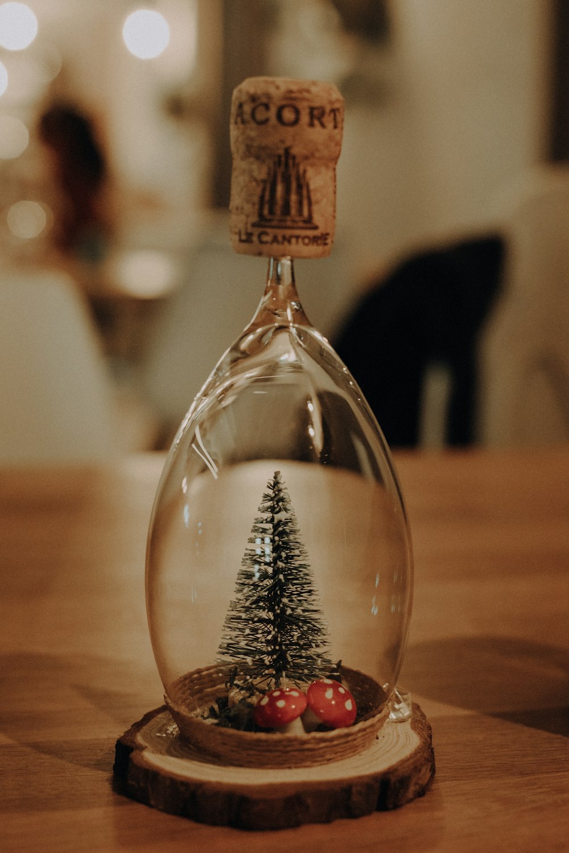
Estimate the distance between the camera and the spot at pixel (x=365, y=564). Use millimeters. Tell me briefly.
443 mm, roughly.

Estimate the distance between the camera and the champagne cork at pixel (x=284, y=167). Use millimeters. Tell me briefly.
416 mm, roughly.

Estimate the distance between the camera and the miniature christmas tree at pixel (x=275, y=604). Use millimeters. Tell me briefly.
434 mm, roughly.

